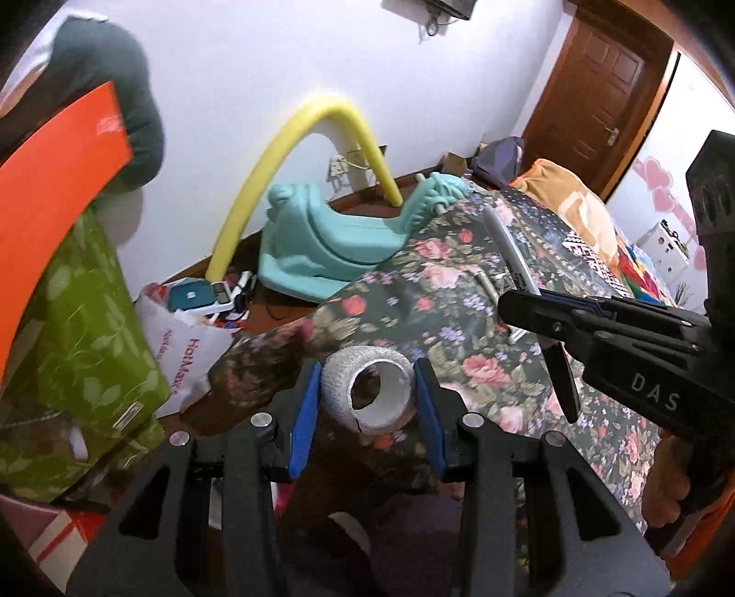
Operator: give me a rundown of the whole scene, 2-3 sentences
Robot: A cluttered home room with a dark floral cover spread across the middle and two black grippers in the foreground, each holding something. Along the white wall on the left are a teal plastic rocker-like toy, a curved yellow foam tube, a white plastic bag and a green leaf-patterned item. At the back right there's a brown wooden door, an orange blanket and a wall with pink hearts.
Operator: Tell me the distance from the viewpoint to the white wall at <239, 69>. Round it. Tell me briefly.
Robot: The white wall at <239, 69> lies at roughly 45 cm from the camera.
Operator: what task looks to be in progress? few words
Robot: Picking up or moving household items with two grippers.
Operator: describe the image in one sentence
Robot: A black gripper with blue finger pads holds a white textured roll in front of a surface covered in dark floral fabric, with a second gripper holding a slim silver and black object on the right.
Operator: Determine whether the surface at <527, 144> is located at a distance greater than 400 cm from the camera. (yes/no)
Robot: No
